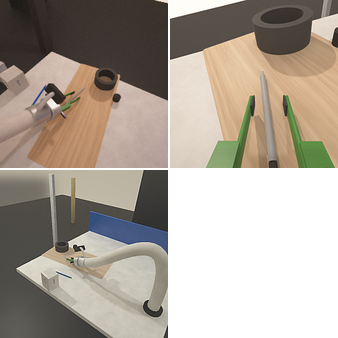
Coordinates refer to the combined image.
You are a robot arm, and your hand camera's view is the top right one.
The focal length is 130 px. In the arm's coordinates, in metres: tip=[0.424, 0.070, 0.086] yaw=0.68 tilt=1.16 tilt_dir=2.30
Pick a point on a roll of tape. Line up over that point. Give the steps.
Roll of tape: pixel (283, 33)
Where the gripper would land if lowered vertically: (270, 105)
Offset right in the picture ~ 0.026 m
Offset up in the picture ~ 0.105 m
Picture right, in the arm's axes = (cos(yaw), sin(yaw)) = (cos(0.68), sin(0.68)) = (0.778, 0.629)
Picture up, in the arm's axes = (-sin(yaw), cos(yaw)) = (-0.629, 0.778)
Move = offset right * picture right + offset up * picture up = 0.026 * (0.778, 0.629) + 0.105 * (-0.629, 0.778) = (-0.046, 0.098) m
New position = tip + move = (0.424, 0.070) + (-0.046, 0.098) = (0.378, 0.168) m
Length of the move = sqrt((-0.046)**2 + 0.098**2) = 0.108 m
Lined up to begin with (within 0.02 m)? 0.108 >= 0.02, so no
